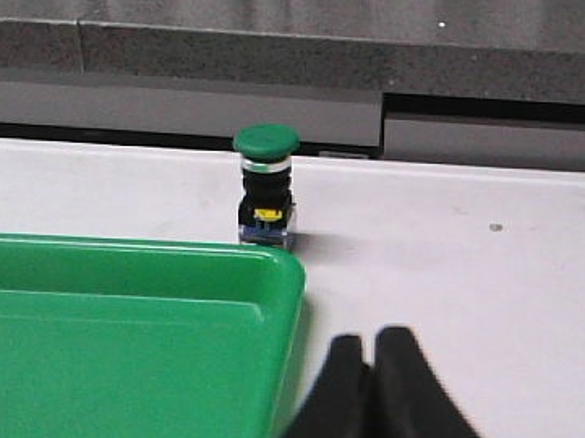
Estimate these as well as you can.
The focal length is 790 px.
How long is a straight line from the fingertips to the green button at pixel (261, 143)? 35.1 cm.
